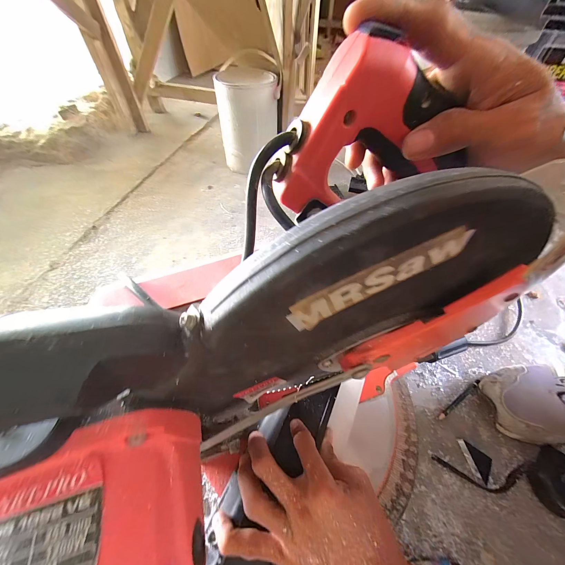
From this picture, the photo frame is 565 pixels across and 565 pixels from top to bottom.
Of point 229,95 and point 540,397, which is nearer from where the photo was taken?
point 540,397

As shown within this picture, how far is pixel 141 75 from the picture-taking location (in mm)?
985

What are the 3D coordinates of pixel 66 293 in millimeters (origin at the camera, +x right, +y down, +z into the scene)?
(-440, 22, 481)

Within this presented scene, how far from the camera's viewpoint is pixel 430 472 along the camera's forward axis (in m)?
0.337

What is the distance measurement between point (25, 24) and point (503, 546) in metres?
1.720

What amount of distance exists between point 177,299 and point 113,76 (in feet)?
3.334

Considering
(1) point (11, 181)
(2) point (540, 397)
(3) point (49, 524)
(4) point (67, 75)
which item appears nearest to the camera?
(3) point (49, 524)

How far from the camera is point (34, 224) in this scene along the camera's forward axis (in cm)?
59.7

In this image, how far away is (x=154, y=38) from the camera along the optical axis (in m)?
0.838

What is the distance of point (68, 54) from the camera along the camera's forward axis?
34.36 inches

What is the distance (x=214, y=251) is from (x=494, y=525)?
0.643 meters

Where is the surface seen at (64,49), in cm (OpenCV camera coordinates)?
(-79.2, -84.4, 86.0)

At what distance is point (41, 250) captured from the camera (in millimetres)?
539

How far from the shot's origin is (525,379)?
37.0 centimetres

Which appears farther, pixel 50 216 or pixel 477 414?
pixel 50 216

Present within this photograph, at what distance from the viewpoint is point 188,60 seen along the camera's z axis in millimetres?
1277

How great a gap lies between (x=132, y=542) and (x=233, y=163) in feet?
2.745

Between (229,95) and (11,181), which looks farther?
(11,181)

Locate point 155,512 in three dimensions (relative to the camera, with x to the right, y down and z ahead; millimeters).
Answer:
(-63, 114, 117)

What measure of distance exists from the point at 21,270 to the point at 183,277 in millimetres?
551

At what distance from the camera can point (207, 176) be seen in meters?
0.762

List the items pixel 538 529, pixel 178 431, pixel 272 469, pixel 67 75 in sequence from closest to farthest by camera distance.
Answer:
pixel 178 431, pixel 272 469, pixel 538 529, pixel 67 75

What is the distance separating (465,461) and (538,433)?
0.353 ft
